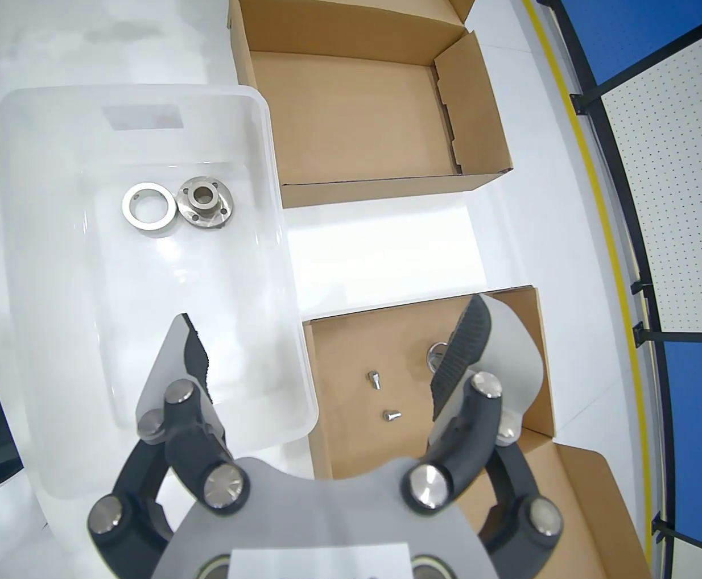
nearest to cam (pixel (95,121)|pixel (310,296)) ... Pixel (95,121).
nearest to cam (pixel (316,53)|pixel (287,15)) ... Pixel (287,15).
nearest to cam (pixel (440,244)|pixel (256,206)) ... Pixel (256,206).
